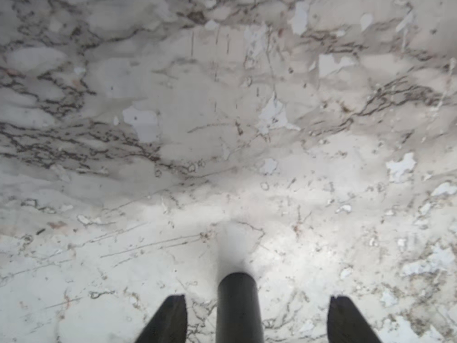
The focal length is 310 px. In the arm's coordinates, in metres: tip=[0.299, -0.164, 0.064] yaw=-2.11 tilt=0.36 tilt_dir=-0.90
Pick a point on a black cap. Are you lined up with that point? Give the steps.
Black cap: at (241, 330)
Going straight down, the gripper lands at: (240, 231)
Offset right in the picture ≈ -0.002 m
Offset up in the picture ≈ -0.023 m
Picture right, in the arm's axes = (cos(yaw), sin(yaw)) = (cos(-2.11), sin(-2.11)) = (-0.513, -0.858)
Picture up, in the arm's axes = (-sin(yaw), cos(yaw)) = (0.858, -0.513)
Move = offset right × picture right + offset up × picture up = -0.002 × (-0.513, -0.858) + (-0.023) × (0.858, -0.513) = (-0.019, 0.014) m
Target = tip + move = (0.299, -0.164) + (-0.019, 0.014) = (0.280, -0.150) m
Length of the move = √((-0.019)² + 0.014²) = 0.024 m
Lined up (within 0.02 m)? 0.024 ≥ 0.02, so no
